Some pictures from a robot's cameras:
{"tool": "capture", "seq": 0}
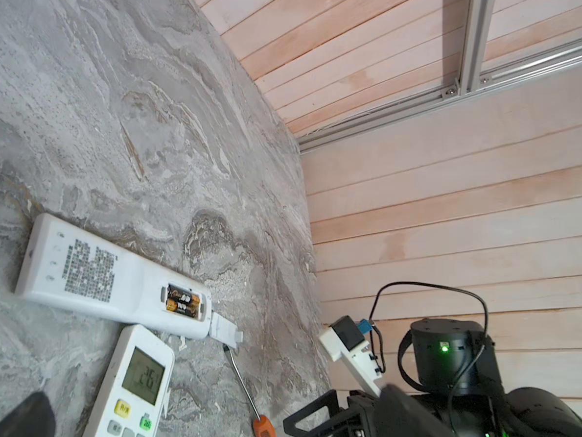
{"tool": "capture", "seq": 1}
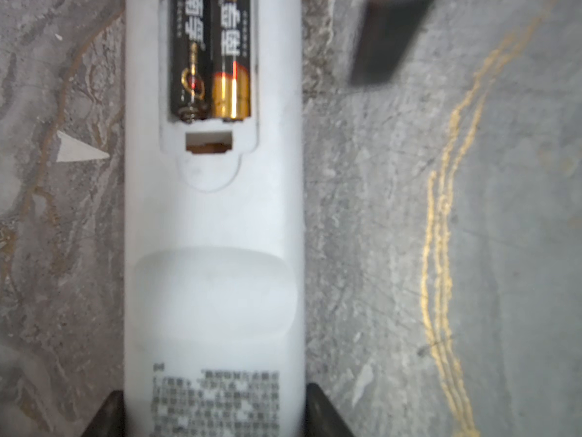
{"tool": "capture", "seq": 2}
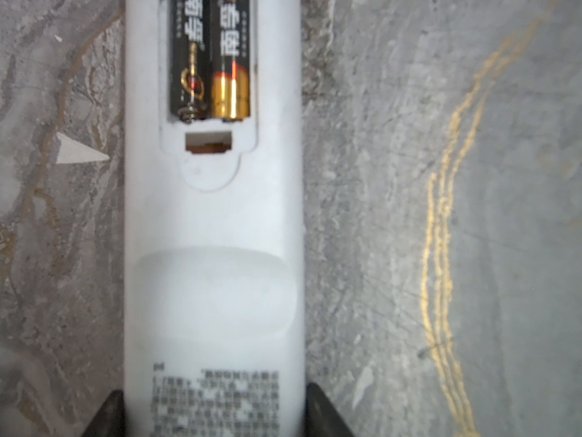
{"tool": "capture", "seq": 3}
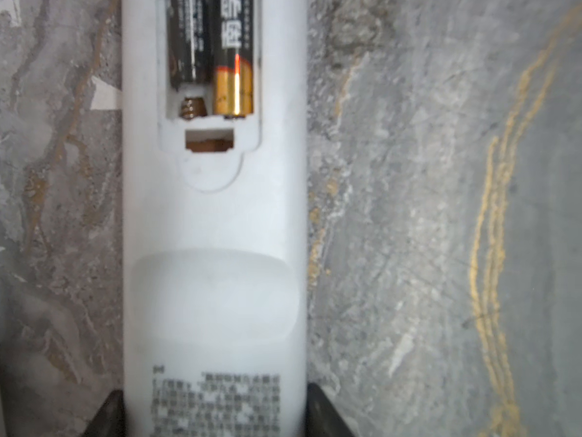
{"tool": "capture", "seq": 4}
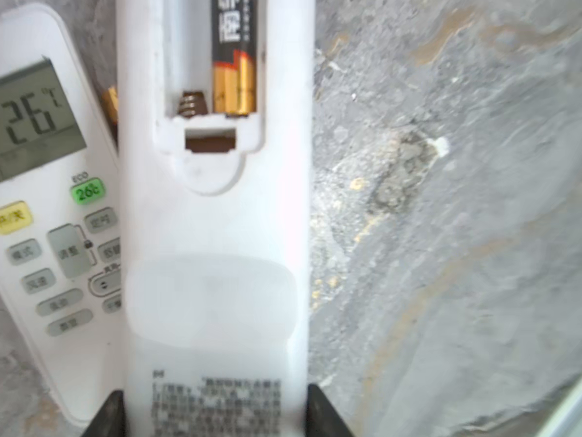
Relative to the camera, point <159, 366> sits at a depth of 7.6 cm.
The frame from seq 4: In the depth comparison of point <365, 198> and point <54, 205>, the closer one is point <54, 205>.
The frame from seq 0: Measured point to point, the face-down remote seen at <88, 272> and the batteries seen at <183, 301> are 10.2 cm apart.
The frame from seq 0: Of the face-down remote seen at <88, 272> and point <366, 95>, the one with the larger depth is point <366, 95>.
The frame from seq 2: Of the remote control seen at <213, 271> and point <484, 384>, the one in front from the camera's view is the remote control seen at <213, 271>.
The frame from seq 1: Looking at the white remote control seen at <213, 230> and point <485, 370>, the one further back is point <485, 370>.
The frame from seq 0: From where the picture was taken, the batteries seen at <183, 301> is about 27.9 cm away.
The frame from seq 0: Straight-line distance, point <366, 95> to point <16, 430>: 86.3 cm.
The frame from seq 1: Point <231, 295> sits 8.0 cm from the camera.
